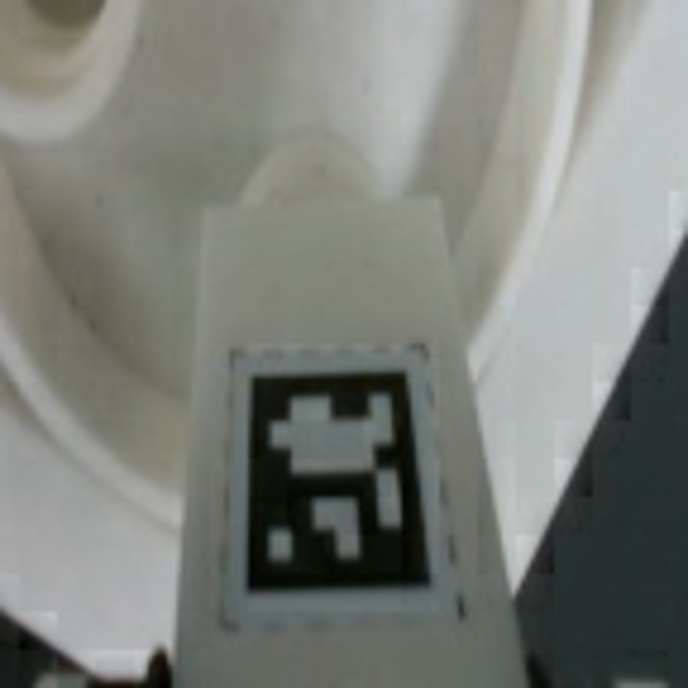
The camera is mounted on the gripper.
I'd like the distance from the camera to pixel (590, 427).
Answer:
About 5.4 inches
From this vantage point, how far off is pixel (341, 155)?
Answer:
About 5.4 inches
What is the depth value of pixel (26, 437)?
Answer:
About 4.8 inches
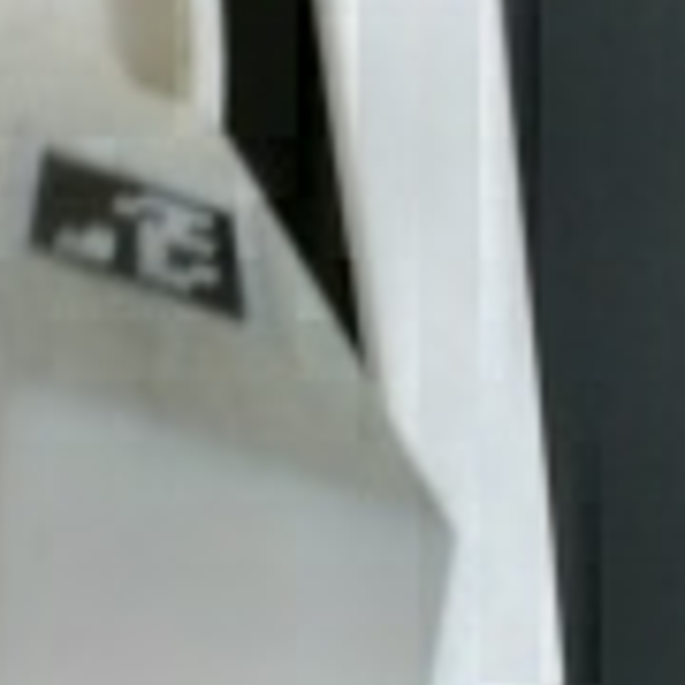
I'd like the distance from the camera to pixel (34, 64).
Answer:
About 5.7 inches
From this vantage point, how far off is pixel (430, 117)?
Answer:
About 5.9 inches
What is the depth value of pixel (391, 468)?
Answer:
About 3.7 inches
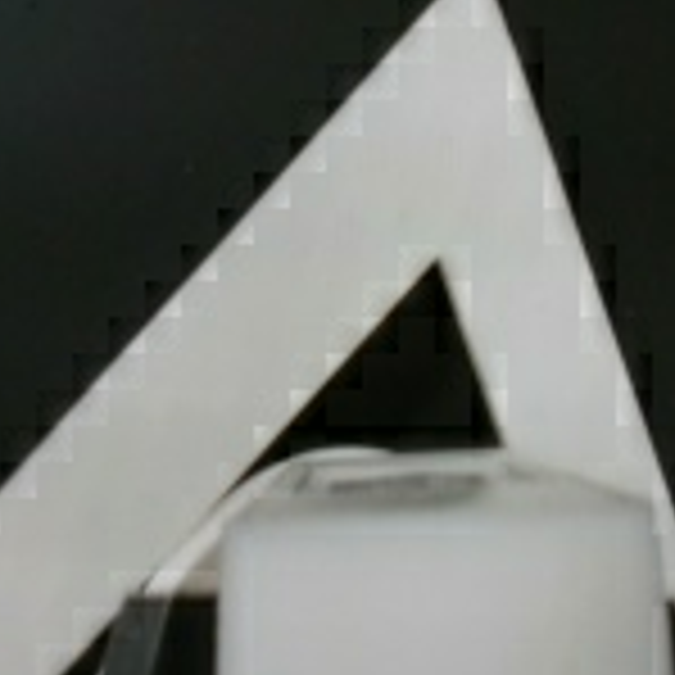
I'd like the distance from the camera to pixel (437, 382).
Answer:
About 5.8 inches
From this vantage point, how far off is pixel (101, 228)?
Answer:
About 5.9 inches
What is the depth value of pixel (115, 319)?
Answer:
About 5.9 inches
